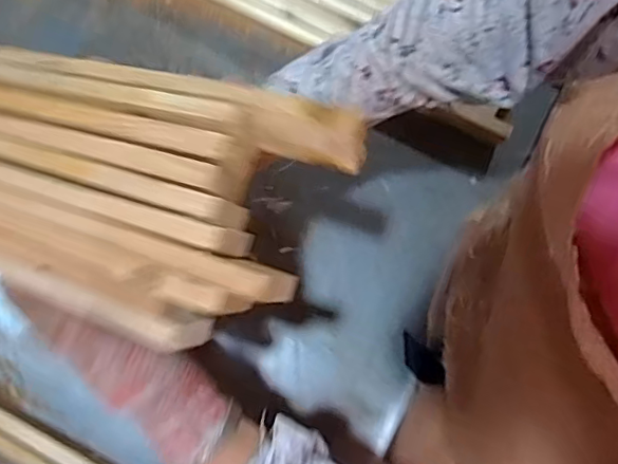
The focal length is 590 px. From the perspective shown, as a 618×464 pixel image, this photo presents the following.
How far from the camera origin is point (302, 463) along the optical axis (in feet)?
1.231

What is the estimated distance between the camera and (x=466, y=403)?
33.0cm

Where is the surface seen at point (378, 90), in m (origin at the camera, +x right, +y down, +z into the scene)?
(0.047, -0.100, 0.422)

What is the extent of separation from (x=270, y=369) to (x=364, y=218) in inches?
7.19

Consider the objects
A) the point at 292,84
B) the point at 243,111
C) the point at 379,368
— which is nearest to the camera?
the point at 243,111

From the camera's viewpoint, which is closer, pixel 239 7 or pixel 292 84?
pixel 292 84

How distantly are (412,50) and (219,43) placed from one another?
308mm

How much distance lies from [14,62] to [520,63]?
14.11 inches

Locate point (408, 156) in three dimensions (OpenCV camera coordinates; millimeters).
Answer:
(102, -80, 642)

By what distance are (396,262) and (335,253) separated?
0.063 meters

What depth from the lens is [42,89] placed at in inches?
15.49

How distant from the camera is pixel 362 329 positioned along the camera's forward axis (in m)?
0.614

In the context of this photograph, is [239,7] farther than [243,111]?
Yes

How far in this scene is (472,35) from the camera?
0.383 metres

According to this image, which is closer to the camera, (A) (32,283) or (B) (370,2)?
(A) (32,283)

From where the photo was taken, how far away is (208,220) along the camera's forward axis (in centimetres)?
33.5

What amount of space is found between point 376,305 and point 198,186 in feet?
1.065

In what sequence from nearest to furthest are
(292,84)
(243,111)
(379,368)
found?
(243,111) < (292,84) < (379,368)

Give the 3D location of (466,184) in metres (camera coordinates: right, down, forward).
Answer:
(0.159, -0.050, 0.640)

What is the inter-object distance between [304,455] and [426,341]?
0.164 meters

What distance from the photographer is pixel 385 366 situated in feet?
2.013

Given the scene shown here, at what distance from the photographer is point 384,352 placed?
61.5 centimetres

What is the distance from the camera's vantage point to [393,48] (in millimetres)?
405
